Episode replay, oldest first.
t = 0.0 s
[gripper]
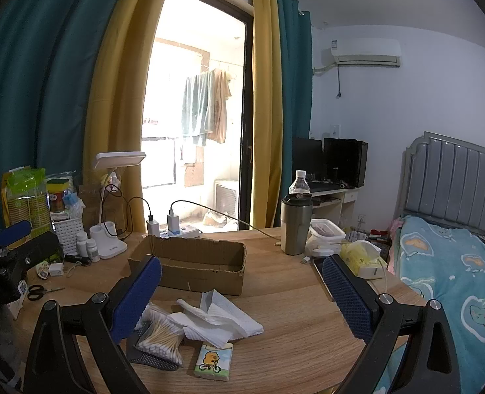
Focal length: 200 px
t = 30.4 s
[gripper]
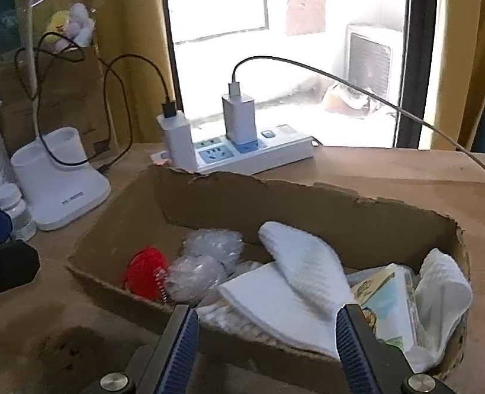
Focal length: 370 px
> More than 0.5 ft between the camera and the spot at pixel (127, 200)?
yes
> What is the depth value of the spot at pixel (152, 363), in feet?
0.3 ft
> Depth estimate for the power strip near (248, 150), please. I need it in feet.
1.4 ft
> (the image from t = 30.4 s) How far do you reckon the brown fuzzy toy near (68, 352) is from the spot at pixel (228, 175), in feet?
0.6 ft
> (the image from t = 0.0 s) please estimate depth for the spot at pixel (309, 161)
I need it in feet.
5.9 ft
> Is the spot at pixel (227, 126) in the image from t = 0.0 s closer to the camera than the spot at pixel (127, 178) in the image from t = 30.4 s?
no
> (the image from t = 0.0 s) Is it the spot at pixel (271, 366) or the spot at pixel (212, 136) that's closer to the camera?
the spot at pixel (271, 366)
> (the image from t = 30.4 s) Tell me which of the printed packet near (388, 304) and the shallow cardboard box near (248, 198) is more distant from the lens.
the shallow cardboard box
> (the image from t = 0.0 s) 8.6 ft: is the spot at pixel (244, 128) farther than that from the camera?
no
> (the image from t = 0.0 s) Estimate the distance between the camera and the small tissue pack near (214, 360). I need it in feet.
0.7 ft
